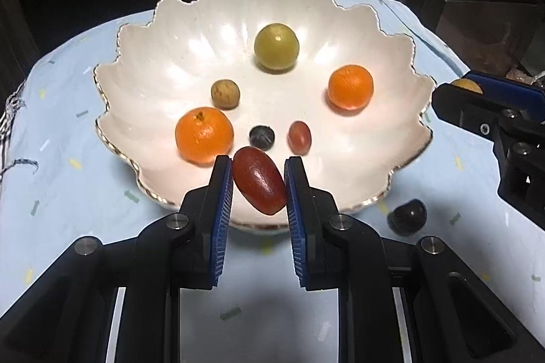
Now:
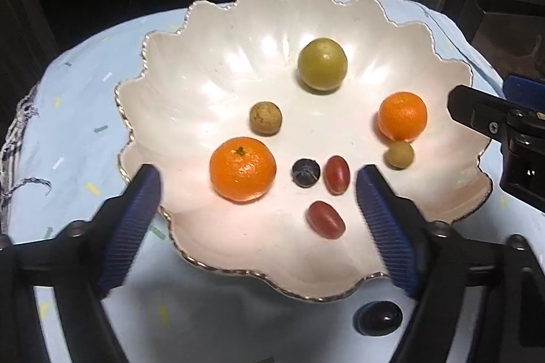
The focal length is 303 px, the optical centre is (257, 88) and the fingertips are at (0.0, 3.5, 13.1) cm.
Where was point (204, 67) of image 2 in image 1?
[170, 52]
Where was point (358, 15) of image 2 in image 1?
[309, 3]
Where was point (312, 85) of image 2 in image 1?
[268, 66]
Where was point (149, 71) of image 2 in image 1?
[122, 57]
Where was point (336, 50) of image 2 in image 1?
[287, 33]
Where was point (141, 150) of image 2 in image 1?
[116, 120]
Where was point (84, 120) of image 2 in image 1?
[67, 107]
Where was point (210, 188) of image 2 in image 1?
[177, 154]
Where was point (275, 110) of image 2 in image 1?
[233, 85]
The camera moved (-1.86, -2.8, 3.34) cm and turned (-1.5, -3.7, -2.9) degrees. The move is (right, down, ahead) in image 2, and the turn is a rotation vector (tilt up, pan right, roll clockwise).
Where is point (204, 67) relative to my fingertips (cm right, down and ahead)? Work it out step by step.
In image 1: (170, 52)
Lens distortion: small
With the camera's turn undone = (170, 52) rotated by (1.5, 3.7, 2.9) degrees = (193, 41)
Parallax in y = 41 - 67 = -26 px
Pixels from centre = 41 - 88 = -47 px
Depth = (focal length * move down - pixels from centre * move ahead) / parallax = (303 * (-2.8) - (-47) * 3.34) / (-26) = (-848.4 - (-156.98)) / (-26) = -691.42 / (-26) = 26.6 cm
Right of the camera = (x - centre x) * depth / focal length = (204 - 257) * 26.6 / 303 = -4.7 cm
Down from the camera = (y - centre y) * depth / focal length = (67 - 88) * 26.6 / 303 = -1.8 cm
From the fingertips = (right, down, depth) - fingertips = (-4.7, -1.8, 26.6) - (0.0, 3.5, 13.1) = (-4.7, -5.3, 13.5) cm
If I closed now, would that point be between the fingertips? no
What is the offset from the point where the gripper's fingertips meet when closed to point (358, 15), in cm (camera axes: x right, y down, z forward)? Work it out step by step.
In image 1: (309, 3)
Lens distortion: too large to triangulate
Depth ~ 29.4 cm
Right of the camera ~ 10.4 cm
Down from the camera ~ -7.5 cm
From the fingertips = (right, down, depth) - fingertips = (10.4, -7.5, 29.4) - (0.0, 3.5, 13.1) = (10.4, -11.0, 16.3) cm
If I closed now, would that point be between the fingertips? no
